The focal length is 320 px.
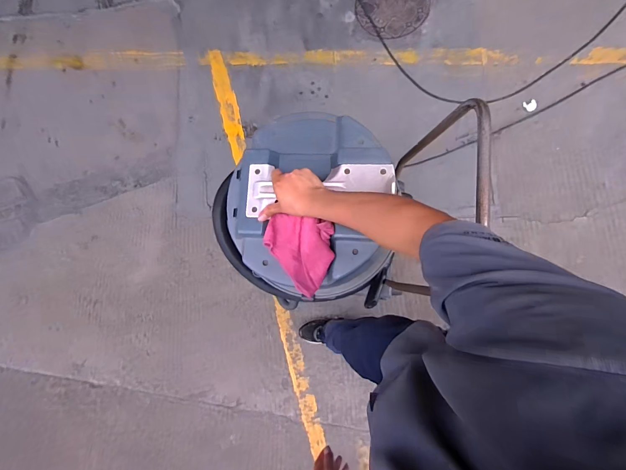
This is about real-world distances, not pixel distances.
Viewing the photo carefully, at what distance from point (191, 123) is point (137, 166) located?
331mm

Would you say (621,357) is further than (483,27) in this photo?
No

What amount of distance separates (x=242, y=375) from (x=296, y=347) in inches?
10.46

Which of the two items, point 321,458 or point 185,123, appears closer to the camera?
point 321,458

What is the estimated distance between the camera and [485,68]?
4.344 ft

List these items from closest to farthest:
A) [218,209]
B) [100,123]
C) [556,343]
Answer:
1. [556,343]
2. [218,209]
3. [100,123]

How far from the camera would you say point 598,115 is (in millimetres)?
1256

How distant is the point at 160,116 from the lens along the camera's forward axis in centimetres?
152.4

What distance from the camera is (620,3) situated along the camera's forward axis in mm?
1272

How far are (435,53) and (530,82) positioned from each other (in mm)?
404

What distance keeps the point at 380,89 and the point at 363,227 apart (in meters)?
1.178

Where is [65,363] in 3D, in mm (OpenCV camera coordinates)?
(-1137, 590, 1457)

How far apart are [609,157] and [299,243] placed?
1366 millimetres

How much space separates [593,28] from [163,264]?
2.077 meters

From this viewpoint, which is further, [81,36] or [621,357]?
[81,36]

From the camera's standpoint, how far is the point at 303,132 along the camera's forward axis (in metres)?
0.689

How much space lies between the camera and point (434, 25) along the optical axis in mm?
1396

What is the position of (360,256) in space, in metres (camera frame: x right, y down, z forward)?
(0.091, 0.041, 0.614)

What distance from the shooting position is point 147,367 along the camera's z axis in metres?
1.423

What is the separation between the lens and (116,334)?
1446mm

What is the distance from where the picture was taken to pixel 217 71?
58.02 inches

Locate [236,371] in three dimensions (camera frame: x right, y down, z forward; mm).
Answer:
(-336, 599, 1393)

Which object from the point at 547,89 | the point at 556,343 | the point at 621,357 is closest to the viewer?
the point at 621,357
